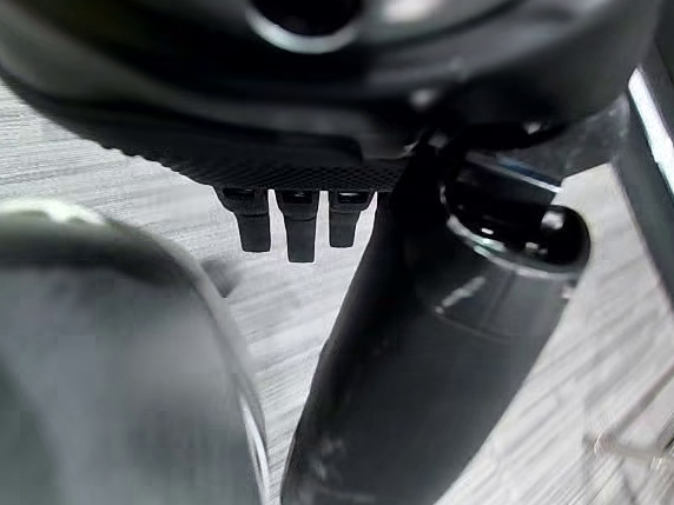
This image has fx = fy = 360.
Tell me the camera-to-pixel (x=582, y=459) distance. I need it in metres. Roughly 0.902 m
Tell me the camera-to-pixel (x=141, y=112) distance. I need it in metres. Roughly 0.058 m
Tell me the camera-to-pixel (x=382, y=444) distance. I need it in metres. Roughly 0.082 m
